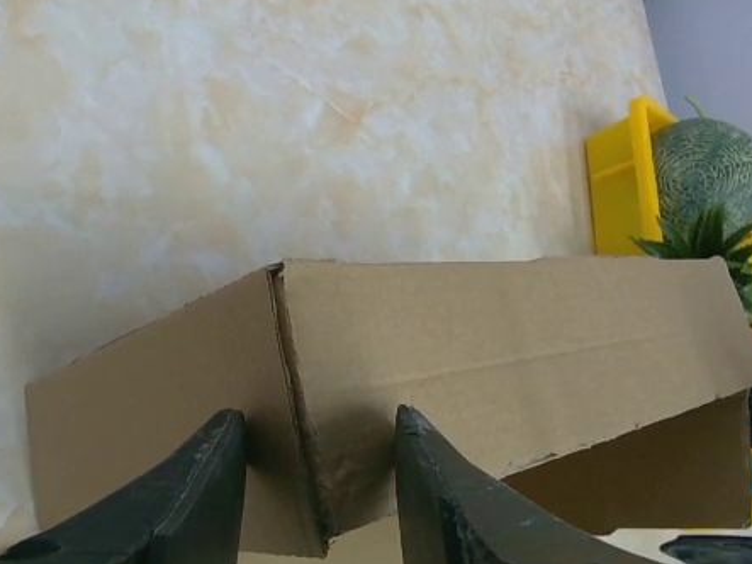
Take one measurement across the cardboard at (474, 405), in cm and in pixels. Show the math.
Real size ≈ 31.4 cm
Endpoints: (27, 413), (744, 401)
Size in pixels = √((744 − 27)² + (413 − 401)²) = 717 px
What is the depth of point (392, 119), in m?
0.454
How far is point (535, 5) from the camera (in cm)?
61.2
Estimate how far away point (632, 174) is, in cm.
57.0
